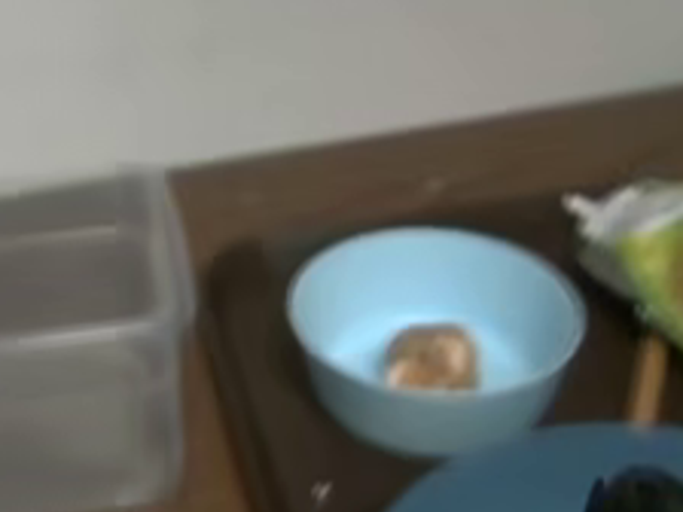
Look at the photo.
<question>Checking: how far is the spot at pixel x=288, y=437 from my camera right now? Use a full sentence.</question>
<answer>Relative to the camera, the spot at pixel x=288, y=437 sits at a depth of 0.442 m.</answer>
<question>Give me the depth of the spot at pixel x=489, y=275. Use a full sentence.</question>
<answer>Looking through the camera, the spot at pixel x=489, y=275 is about 0.488 m away.</answer>
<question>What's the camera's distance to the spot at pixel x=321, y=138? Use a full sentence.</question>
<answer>The z-distance from the camera to the spot at pixel x=321, y=138 is 0.679 m.</answer>
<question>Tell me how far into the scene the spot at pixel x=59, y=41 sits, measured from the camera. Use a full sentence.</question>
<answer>The distance between the camera and the spot at pixel x=59, y=41 comes out to 0.578 m.</answer>
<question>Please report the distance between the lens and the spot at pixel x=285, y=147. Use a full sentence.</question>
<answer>The range from the camera to the spot at pixel x=285, y=147 is 0.672 m.</answer>
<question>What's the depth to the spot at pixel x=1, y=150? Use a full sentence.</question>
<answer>From the viewpoint of this photo, the spot at pixel x=1, y=150 is 0.601 m away.</answer>
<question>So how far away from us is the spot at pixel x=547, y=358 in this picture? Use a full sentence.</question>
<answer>From where the picture was taken, the spot at pixel x=547, y=358 is about 0.450 m away.</answer>
